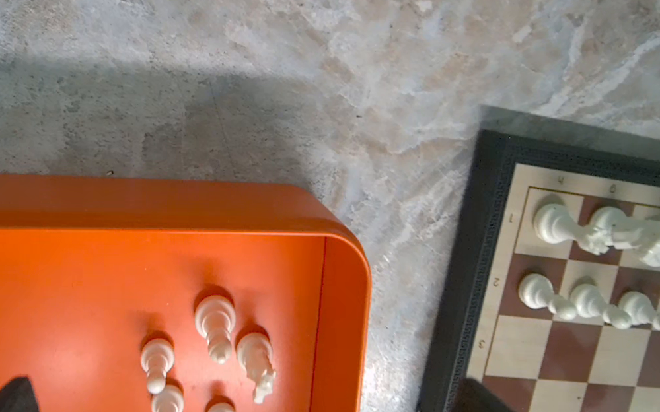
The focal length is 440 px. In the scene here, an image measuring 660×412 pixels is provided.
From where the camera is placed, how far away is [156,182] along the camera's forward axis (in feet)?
0.615

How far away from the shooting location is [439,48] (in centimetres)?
22.3

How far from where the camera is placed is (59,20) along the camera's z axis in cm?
16.3

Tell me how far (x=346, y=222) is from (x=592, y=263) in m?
0.129

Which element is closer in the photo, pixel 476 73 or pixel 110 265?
pixel 110 265

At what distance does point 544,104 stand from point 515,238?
66mm

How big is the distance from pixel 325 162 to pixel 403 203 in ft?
0.153

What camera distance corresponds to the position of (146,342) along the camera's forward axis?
0.210 metres

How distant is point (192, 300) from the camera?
212 mm

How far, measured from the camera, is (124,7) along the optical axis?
0.560 feet

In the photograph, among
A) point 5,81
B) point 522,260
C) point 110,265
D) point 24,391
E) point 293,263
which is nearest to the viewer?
point 24,391

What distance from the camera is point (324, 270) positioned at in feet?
0.745

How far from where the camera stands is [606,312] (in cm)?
24.9

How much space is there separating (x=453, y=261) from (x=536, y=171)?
0.188ft

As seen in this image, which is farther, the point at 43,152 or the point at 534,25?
the point at 534,25

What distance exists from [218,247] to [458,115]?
5.24 inches

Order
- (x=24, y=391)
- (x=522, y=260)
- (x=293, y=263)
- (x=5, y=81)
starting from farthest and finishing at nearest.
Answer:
(x=522, y=260) > (x=293, y=263) > (x=5, y=81) > (x=24, y=391)

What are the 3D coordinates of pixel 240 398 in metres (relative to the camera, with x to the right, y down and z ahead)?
(-0.048, 0.090, 0.234)

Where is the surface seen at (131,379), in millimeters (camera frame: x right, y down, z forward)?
(-97, 78, 213)

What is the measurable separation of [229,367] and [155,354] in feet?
0.127

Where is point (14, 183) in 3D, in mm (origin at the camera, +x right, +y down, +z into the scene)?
(-127, -8, 160)

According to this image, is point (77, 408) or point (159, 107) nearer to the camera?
point (159, 107)

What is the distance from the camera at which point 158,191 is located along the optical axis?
17.7 cm
